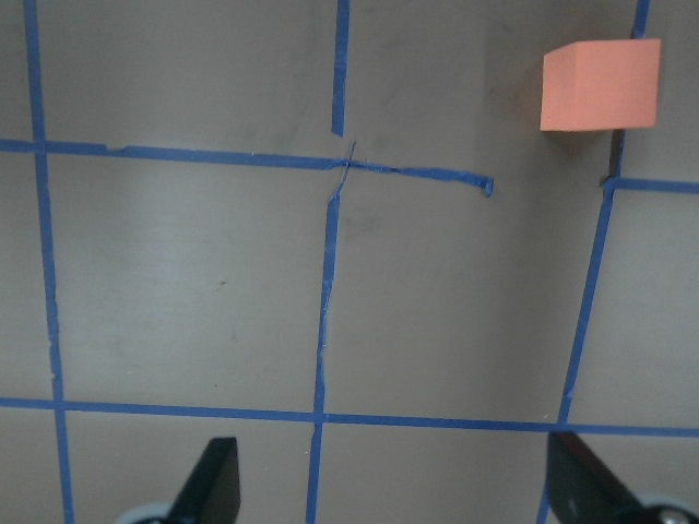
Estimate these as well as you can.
* **pixel (253, 156) depth (from camera):** 426 mm
* **estimated depth of pixel (448, 336):** 473 mm
* **camera depth of pixel (228, 246):** 445 mm
* **dist pixel (228, 246) to pixel (468, 352):** 240 mm
* **pixel (392, 447) distance from lens:** 502 mm
